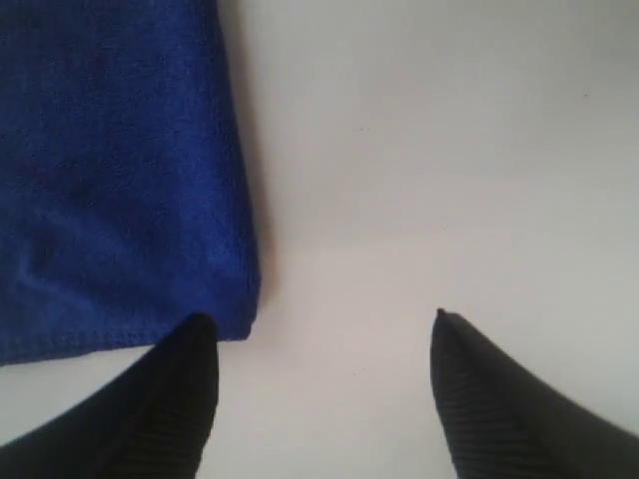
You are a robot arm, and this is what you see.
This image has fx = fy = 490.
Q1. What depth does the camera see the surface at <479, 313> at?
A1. 182 millimetres

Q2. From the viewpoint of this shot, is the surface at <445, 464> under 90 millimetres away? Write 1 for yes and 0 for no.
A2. 0

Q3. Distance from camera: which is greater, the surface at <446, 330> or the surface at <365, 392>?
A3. the surface at <365, 392>

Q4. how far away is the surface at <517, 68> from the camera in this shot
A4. 172 millimetres

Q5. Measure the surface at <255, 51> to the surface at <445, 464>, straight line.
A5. 170 millimetres

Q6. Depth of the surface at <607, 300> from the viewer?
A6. 179 millimetres

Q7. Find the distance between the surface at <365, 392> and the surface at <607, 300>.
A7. 94 millimetres

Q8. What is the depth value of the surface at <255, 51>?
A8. 178 millimetres

